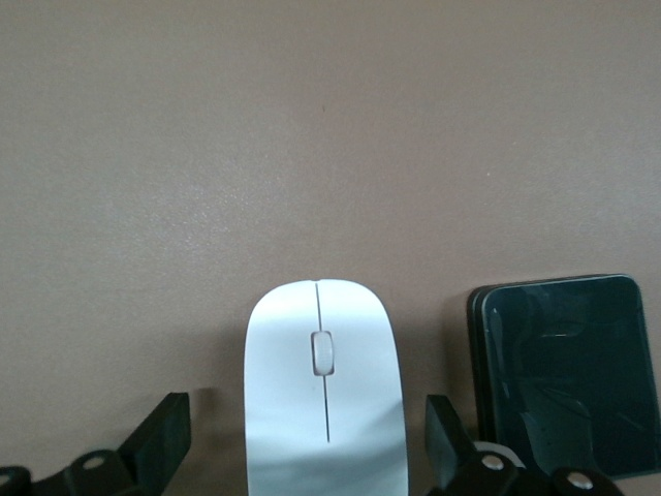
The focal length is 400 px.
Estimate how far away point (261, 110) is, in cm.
17.3
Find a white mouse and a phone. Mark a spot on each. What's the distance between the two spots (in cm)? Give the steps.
White mouse: pixel (326, 433), depth ≈ 14.4 cm
Phone: pixel (565, 392), depth ≈ 16.2 cm
Gap in the image plane ≈ 9.8 cm
Depth gap = 16.2 - 14.4 = 1.8 cm
Total distance = √(gap in the image plane² + depth gap²) = √(9.8² + 1.8²) = 10.0 cm
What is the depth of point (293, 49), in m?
0.176
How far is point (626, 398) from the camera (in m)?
0.165
